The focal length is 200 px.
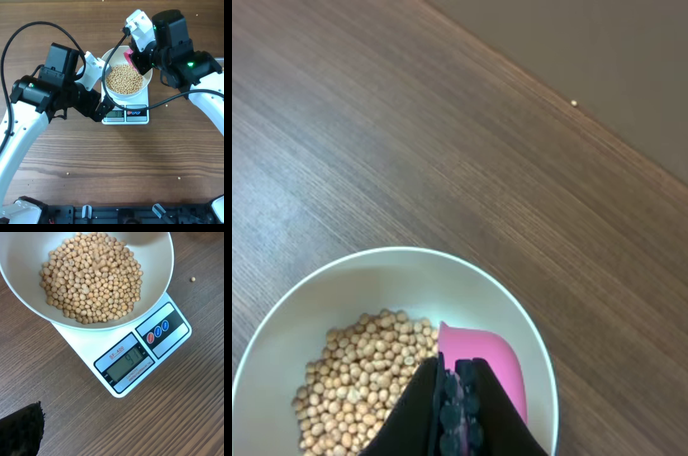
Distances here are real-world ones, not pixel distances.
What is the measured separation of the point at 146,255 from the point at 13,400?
0.808 ft

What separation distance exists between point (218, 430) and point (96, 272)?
28.9cm

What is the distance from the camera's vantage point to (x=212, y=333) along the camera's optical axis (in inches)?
12.08

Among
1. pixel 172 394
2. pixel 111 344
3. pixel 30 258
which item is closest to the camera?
pixel 30 258

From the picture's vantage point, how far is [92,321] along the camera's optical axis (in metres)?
0.25

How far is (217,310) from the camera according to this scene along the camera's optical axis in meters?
0.31

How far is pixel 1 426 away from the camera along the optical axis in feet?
0.25

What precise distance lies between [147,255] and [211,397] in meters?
0.23

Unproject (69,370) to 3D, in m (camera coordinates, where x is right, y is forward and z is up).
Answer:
(-0.056, 0.283, -0.036)

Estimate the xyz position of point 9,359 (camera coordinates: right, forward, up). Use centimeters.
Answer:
(-13.0, 28.0, -2.0)

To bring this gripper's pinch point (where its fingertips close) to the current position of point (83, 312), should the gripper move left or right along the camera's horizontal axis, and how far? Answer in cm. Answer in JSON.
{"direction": "left", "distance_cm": 4.6}

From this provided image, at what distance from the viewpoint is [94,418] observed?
0.913 ft

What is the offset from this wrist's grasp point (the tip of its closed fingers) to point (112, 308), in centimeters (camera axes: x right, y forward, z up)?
(-1.2, 15.7, 7.8)

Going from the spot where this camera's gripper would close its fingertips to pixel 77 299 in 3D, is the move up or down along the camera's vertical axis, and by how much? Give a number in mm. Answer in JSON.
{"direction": "up", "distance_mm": 86}

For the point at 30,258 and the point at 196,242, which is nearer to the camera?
the point at 30,258

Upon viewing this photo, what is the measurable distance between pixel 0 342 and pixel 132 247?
0.21 metres

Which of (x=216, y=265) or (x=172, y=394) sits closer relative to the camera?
(x=172, y=394)

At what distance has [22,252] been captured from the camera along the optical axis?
0.727ft

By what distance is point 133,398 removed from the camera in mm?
285

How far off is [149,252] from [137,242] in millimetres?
26

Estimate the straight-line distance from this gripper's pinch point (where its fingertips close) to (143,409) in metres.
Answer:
0.20

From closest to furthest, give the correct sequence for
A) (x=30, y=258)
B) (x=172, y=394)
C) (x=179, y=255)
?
(x=30, y=258)
(x=172, y=394)
(x=179, y=255)

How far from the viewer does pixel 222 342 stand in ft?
1.00

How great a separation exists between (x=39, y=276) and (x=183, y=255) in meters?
0.22

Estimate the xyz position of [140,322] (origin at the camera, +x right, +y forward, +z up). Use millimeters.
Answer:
(40, 277, 30)

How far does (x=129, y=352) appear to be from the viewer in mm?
273
